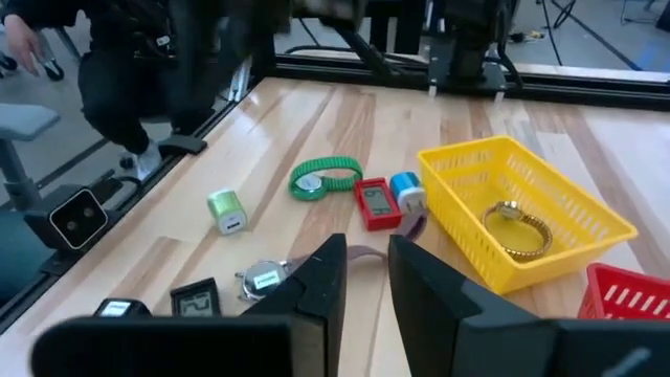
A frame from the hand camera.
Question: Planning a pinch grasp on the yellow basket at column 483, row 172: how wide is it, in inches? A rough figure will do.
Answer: 6 in

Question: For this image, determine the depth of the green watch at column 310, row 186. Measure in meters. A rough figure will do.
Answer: 0.37 m

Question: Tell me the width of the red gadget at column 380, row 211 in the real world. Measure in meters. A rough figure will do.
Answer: 0.04 m

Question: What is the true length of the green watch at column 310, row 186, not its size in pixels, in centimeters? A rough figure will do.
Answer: 8 cm

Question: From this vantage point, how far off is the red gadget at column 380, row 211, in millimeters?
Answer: 341 mm

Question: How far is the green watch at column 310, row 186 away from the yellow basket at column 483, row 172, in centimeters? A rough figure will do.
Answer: 19 cm

